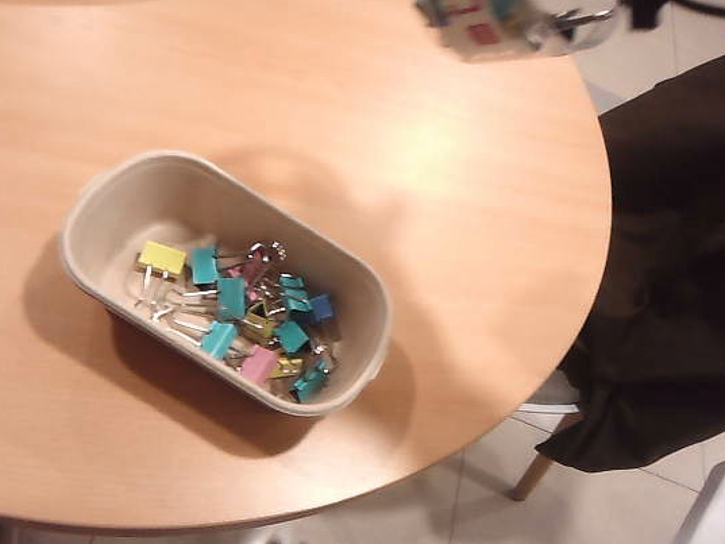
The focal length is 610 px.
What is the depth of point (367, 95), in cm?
52.6
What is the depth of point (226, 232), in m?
0.397
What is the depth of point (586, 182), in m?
0.562
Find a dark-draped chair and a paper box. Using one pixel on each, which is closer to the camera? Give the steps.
Dark-draped chair: at (668, 259), depth ≈ 75.4 cm
Paper box: at (101, 208), depth ≈ 34.8 cm
Depths: 34.8 < 75.4
Closer to the camera: paper box
